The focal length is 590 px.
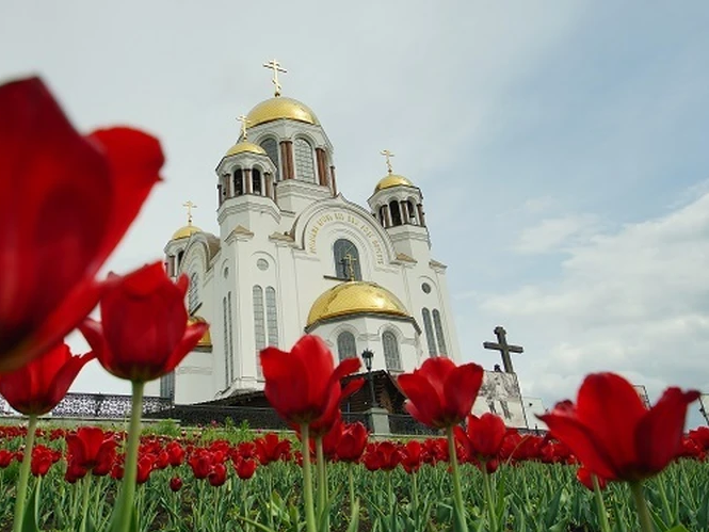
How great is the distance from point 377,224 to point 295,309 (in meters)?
7.28

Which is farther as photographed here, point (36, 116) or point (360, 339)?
point (360, 339)

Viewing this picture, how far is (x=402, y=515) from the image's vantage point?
138 inches

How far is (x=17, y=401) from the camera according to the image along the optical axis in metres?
1.21

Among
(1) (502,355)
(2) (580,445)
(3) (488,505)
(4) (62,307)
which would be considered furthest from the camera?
(1) (502,355)

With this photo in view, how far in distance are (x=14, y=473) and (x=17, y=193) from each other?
6155 millimetres

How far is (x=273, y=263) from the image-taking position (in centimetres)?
2637

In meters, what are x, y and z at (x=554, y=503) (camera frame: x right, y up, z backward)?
(1.04, -1.24, -3.29)

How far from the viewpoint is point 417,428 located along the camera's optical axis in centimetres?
1821

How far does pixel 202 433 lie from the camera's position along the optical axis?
1073cm

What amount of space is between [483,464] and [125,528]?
67.9 inches

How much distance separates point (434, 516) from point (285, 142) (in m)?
29.8

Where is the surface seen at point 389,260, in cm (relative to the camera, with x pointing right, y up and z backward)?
(171, 29, -3017)

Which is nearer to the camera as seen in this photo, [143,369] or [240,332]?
[143,369]

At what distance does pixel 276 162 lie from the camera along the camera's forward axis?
32280 mm

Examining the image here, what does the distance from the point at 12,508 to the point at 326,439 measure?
2.71 metres

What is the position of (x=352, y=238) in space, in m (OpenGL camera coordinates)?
(-0.15, 1.40, -29.68)

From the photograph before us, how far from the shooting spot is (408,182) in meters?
33.3

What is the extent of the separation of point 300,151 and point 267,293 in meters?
10.8

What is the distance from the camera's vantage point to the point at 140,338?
0.98 meters

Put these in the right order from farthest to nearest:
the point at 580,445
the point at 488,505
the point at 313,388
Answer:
the point at 488,505, the point at 313,388, the point at 580,445

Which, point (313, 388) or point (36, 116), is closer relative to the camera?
point (36, 116)

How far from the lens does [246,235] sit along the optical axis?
26.0 metres
